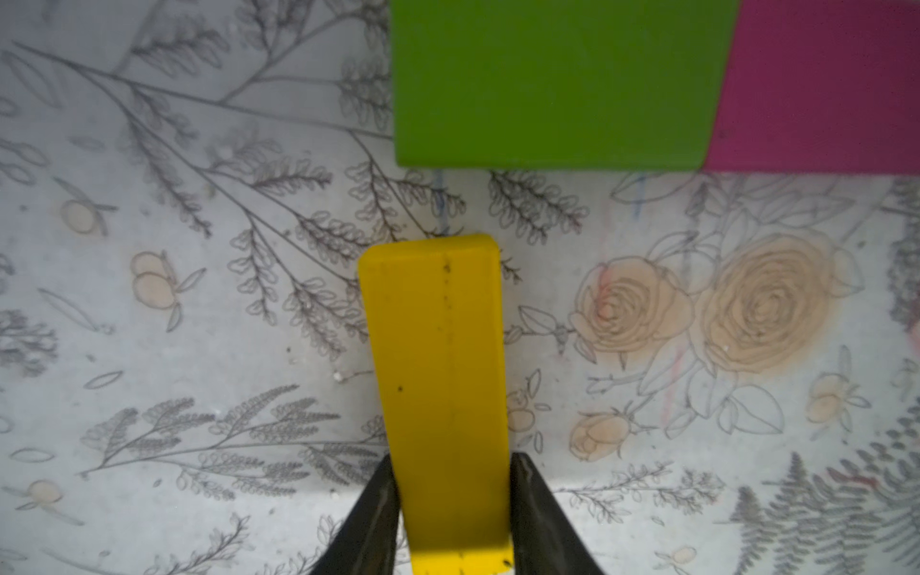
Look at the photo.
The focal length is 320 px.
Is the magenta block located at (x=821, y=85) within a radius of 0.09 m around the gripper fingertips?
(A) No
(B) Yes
A
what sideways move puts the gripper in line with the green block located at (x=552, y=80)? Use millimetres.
17 mm right
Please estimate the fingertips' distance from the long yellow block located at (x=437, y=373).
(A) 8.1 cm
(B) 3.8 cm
B
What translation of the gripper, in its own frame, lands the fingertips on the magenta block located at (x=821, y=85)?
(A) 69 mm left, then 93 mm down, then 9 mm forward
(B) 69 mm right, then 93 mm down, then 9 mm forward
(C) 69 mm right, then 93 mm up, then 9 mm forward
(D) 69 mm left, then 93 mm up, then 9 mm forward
C
